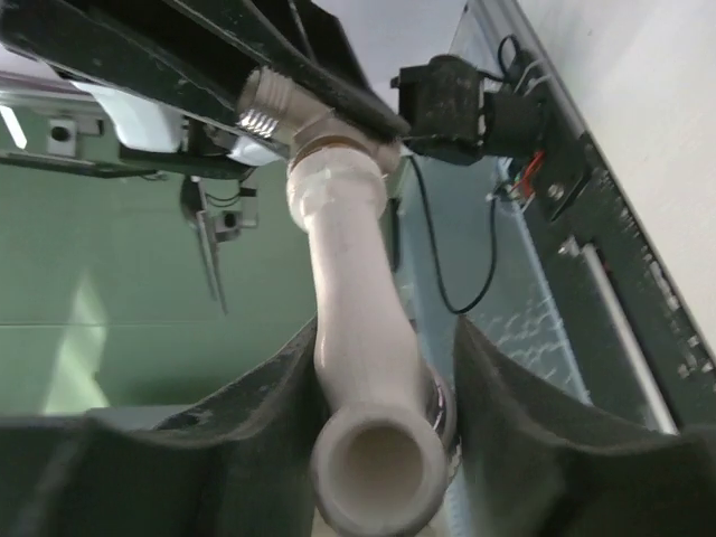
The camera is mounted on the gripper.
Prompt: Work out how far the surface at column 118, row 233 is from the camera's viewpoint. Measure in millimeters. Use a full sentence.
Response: The depth of the surface at column 118, row 233 is 1411 millimeters.

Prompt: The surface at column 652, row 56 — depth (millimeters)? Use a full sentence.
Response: The surface at column 652, row 56 appears at a camera distance of 337 millimeters.

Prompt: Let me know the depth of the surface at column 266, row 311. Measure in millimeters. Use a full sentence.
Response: The surface at column 266, row 311 has a depth from the camera of 1661 millimeters.

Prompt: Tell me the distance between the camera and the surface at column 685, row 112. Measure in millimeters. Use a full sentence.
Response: The camera sees the surface at column 685, row 112 at a depth of 308 millimeters.

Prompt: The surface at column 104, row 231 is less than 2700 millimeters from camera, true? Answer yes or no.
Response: yes

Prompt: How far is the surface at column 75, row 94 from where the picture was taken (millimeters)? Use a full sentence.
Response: The distance from the camera to the surface at column 75, row 94 is 748 millimeters.

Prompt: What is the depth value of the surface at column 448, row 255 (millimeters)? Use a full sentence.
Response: The depth of the surface at column 448, row 255 is 718 millimeters.

